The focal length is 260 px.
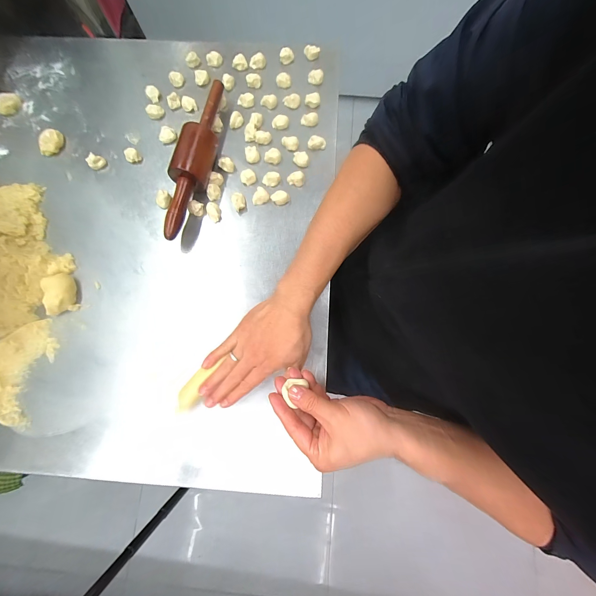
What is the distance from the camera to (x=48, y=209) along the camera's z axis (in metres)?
0.460

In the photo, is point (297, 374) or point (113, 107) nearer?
point (297, 374)

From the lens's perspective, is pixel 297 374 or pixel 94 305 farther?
pixel 94 305

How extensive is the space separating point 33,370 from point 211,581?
45.92 inches

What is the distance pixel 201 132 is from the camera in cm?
42.1

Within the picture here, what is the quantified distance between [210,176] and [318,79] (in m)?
0.281

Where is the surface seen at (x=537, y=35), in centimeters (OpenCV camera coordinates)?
(18.2, -20.0, 20.0)

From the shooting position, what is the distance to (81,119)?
1.648ft

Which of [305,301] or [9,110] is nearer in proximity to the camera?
[305,301]

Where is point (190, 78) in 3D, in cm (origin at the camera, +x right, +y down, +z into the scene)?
(-21.6, -44.1, 52.5)

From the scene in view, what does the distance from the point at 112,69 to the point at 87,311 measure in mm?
507

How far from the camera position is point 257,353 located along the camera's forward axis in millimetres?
351

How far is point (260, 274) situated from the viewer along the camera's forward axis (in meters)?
0.426

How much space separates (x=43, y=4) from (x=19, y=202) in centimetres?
54.9

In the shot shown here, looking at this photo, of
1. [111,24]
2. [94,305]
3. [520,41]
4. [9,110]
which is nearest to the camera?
[520,41]

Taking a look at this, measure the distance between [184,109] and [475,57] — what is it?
1.583ft

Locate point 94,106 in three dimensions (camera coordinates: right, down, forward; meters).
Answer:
(-0.400, -0.377, 0.514)

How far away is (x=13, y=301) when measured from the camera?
409 mm

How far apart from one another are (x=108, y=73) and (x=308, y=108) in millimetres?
424

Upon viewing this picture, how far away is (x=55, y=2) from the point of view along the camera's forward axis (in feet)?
2.069

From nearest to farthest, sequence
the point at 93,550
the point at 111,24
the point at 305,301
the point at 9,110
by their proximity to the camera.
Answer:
the point at 305,301 → the point at 9,110 → the point at 93,550 → the point at 111,24

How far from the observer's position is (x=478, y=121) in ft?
0.799

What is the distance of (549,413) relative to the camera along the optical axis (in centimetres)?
17.2
